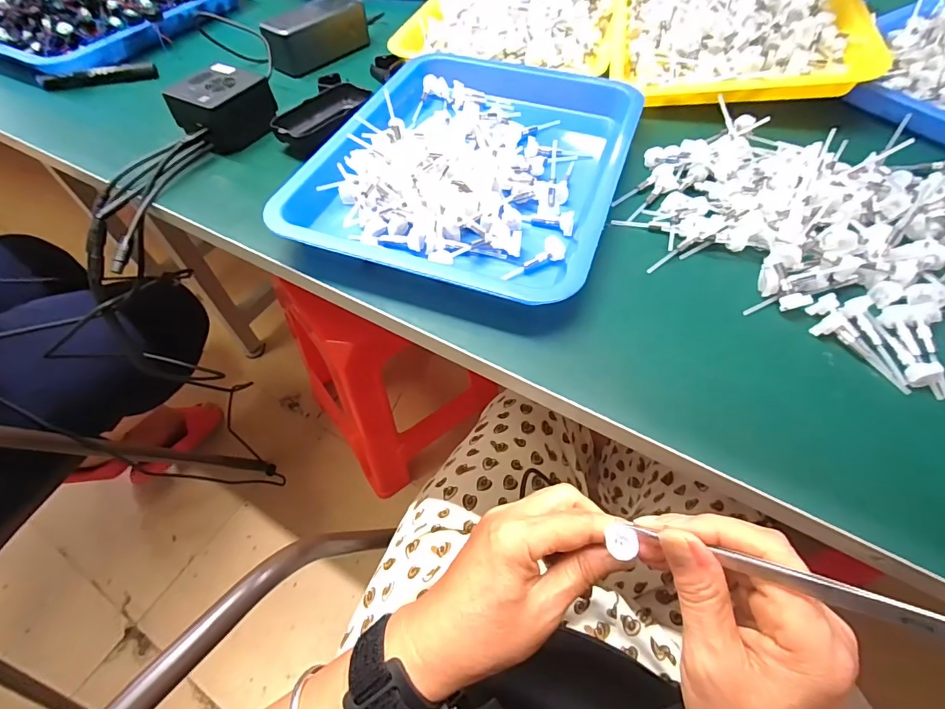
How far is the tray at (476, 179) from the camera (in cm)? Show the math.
Edge pixels: (270, 198), (584, 284)
Real size ≈ 30.7 cm
Size in the image = √((584 − 270)² + (284 − 198)²) = 326 px
Focal length ≈ 450 px
Depth = focal length × real size ÷ size in the image = 450 × 30.7 ÷ 326 = 42.4 cm
